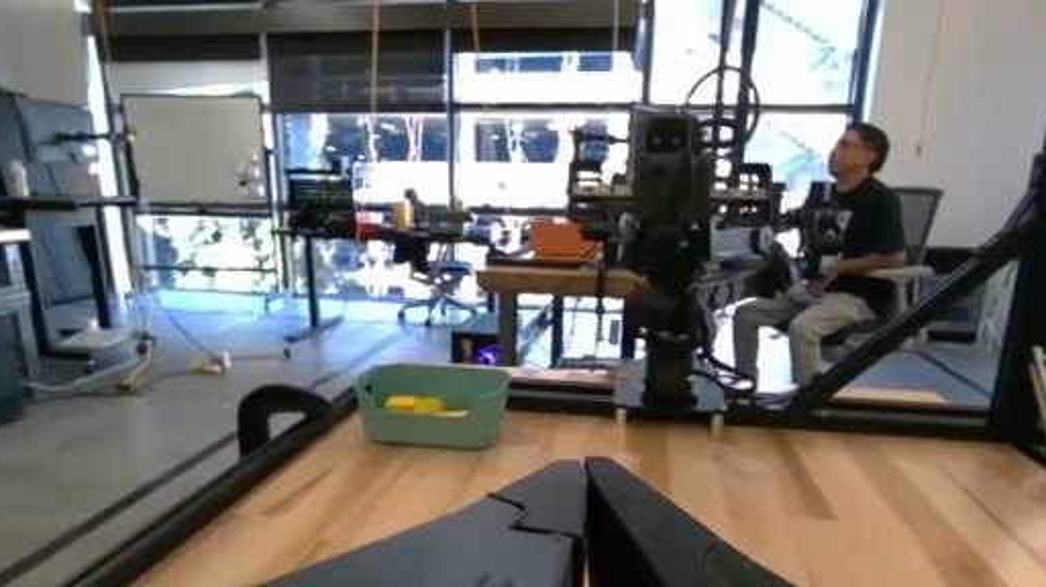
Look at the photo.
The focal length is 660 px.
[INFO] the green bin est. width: 14.7 centimeters
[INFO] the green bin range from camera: 67.4 centimeters
